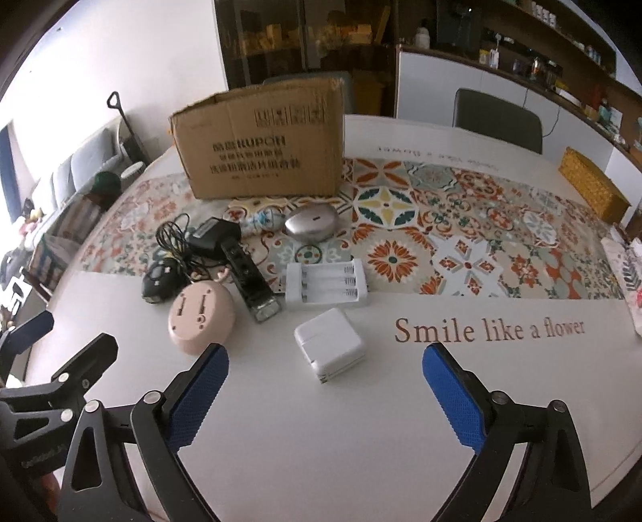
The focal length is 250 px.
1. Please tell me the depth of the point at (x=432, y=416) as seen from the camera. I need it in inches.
6.3 in
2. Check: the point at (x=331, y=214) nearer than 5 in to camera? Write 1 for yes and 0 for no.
0
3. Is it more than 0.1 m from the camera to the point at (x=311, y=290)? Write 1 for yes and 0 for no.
1
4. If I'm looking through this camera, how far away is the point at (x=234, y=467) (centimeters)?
14.1 cm
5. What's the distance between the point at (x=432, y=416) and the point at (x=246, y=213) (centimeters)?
32.5 cm
